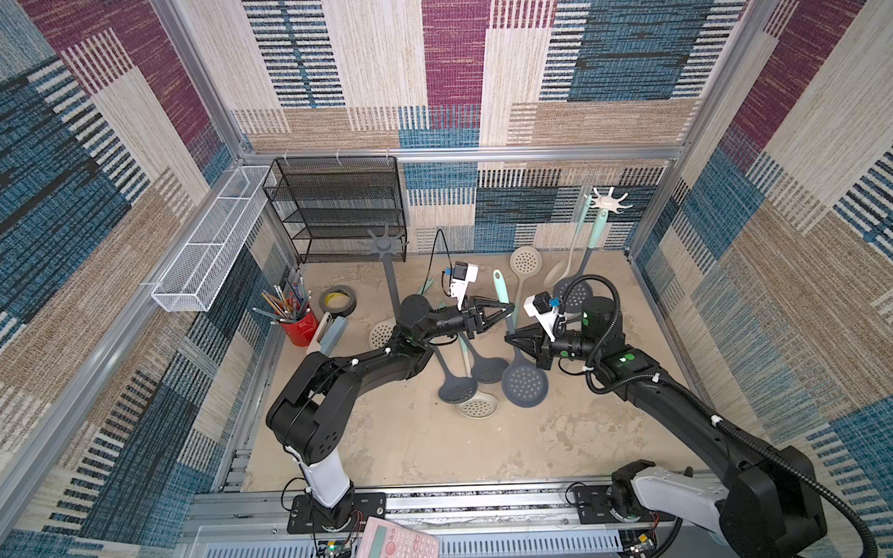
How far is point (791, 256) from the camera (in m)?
0.678
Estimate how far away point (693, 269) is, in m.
0.960
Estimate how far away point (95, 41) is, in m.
0.568
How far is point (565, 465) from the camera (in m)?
0.809
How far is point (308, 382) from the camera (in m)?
0.498
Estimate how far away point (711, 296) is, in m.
0.895
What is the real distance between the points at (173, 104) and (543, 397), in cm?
99.3
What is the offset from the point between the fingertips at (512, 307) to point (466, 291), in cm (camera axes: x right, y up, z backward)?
-9.5, 3.2, 1.5
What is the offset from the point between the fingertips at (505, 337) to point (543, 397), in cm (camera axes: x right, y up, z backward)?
8.4, -13.3, -1.3
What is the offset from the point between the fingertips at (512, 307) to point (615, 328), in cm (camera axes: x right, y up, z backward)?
15.8, -3.0, 11.3
